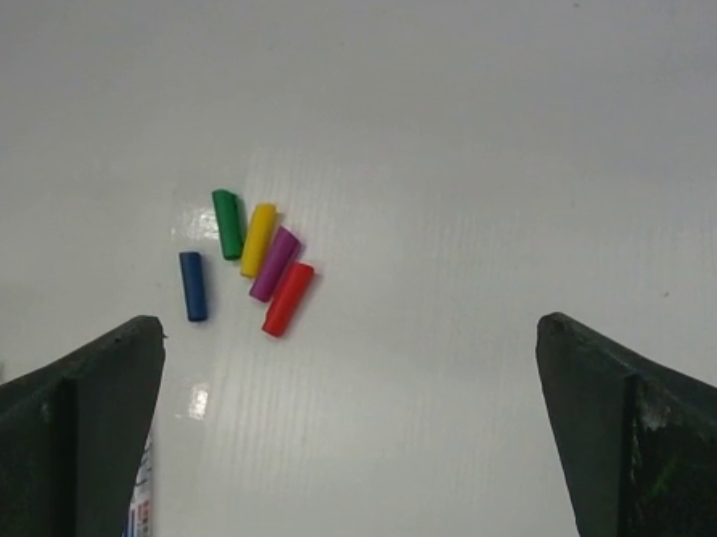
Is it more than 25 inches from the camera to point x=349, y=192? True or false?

false

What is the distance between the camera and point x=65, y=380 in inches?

4.0 inches

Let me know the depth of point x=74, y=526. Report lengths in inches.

4.0 inches

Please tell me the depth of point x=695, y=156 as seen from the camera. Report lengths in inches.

11.8 inches

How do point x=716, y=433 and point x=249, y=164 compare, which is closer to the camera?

point x=716, y=433

